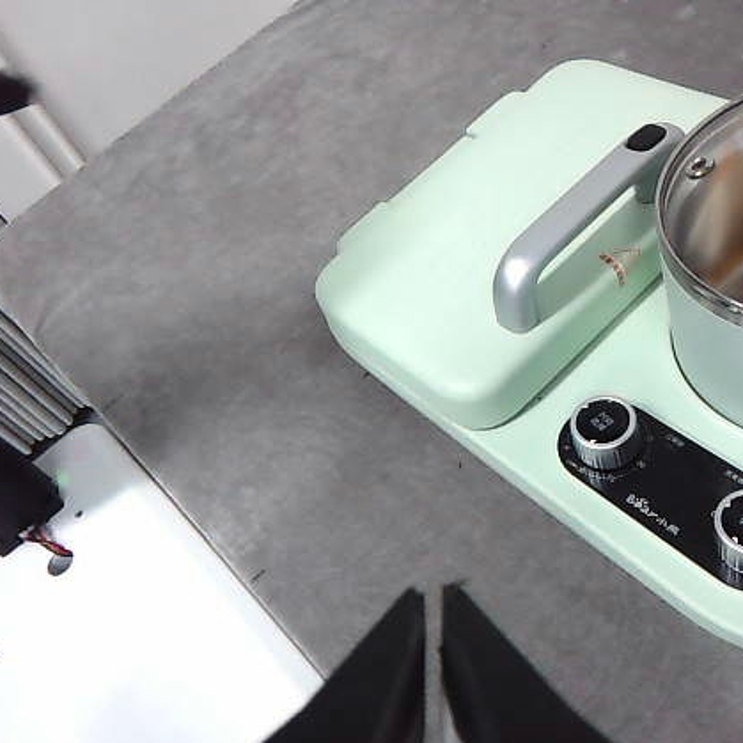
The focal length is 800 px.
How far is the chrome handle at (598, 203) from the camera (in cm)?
41.7
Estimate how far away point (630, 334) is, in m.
0.442
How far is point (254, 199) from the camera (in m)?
0.717
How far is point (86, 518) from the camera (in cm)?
56.4
